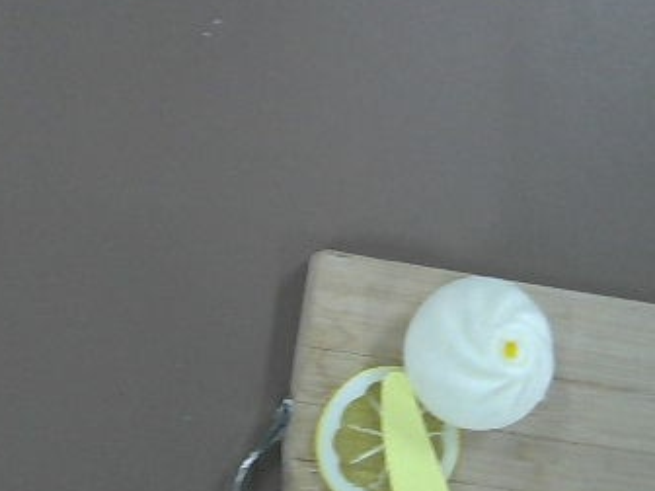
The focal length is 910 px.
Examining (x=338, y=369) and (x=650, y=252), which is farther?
(x=650, y=252)

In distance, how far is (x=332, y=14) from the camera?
0.405m

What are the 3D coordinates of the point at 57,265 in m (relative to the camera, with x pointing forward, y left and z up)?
(0.359, 0.109, -0.008)

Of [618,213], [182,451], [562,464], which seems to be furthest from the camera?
[618,213]

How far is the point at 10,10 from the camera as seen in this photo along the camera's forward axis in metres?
0.371

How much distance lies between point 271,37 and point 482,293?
5.66 inches

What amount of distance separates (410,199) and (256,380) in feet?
0.341

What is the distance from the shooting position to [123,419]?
14.05 inches

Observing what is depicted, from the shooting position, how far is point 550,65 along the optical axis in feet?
1.402

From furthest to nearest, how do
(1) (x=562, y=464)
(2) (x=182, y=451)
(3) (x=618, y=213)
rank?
(3) (x=618, y=213) > (1) (x=562, y=464) > (2) (x=182, y=451)

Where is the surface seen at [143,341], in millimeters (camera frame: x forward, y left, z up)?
(363, 75, -39)

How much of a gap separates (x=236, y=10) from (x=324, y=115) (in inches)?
2.35

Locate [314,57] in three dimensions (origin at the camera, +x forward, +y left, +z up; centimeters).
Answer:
(40.0, 0.6, 8.2)

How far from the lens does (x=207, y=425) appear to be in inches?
14.35

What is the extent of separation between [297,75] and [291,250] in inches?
3.05

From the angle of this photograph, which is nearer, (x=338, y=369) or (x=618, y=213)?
(x=338, y=369)

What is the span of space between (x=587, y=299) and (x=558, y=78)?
104 millimetres

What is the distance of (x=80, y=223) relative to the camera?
0.364 m

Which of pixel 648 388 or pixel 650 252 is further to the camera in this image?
pixel 650 252

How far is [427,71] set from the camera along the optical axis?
16.22 inches

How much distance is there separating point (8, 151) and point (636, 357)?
27.8cm

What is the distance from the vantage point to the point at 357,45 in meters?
0.406

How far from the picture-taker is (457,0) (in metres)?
0.421
